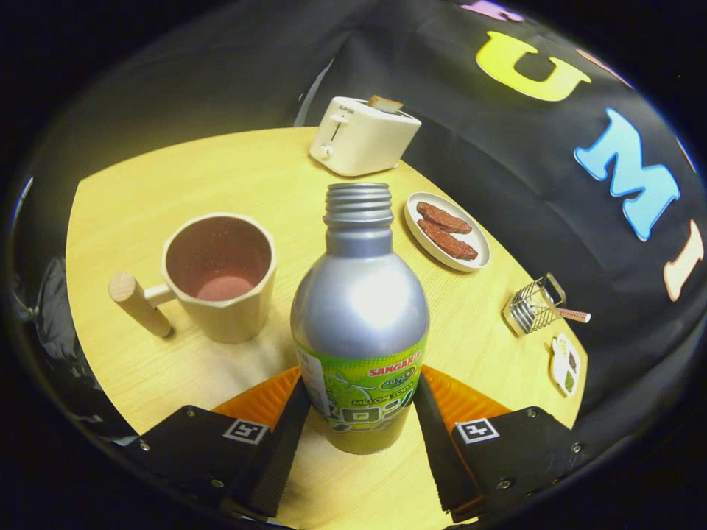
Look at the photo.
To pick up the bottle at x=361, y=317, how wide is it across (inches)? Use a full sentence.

From the image, the width of the bottle at x=361, y=317 is estimated at 2.1 inches.

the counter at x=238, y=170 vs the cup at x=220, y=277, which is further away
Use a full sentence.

In this photo, of the counter at x=238, y=170 and the cup at x=220, y=277, the more distant one is the counter.

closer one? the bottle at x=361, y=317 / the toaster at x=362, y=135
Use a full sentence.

Between the bottle at x=361, y=317 and the toaster at x=362, y=135, the one that comes first in depth is the bottle.

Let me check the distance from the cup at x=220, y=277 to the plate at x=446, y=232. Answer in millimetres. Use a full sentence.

Between the cup at x=220, y=277 and the plate at x=446, y=232, the distance is 357 millimetres.

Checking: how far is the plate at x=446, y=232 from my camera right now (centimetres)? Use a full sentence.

The depth of the plate at x=446, y=232 is 40.0 centimetres.

